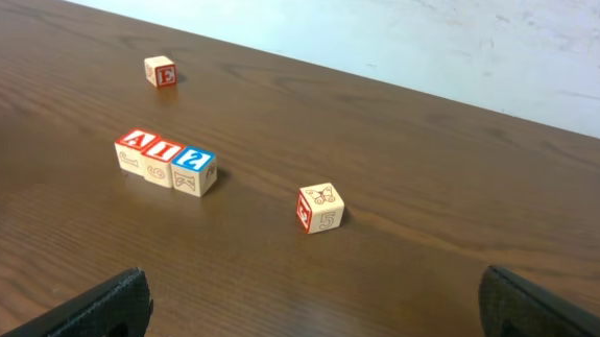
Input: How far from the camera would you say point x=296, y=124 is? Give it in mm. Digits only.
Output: 433
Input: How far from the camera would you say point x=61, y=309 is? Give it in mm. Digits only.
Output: 71
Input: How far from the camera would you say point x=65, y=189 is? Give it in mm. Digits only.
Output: 298
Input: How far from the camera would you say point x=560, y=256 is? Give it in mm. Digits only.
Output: 308
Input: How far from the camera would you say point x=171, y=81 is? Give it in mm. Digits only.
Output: 471
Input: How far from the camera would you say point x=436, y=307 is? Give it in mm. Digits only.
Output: 250
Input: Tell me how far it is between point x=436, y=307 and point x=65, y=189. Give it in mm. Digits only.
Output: 323
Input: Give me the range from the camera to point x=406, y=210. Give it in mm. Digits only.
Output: 331
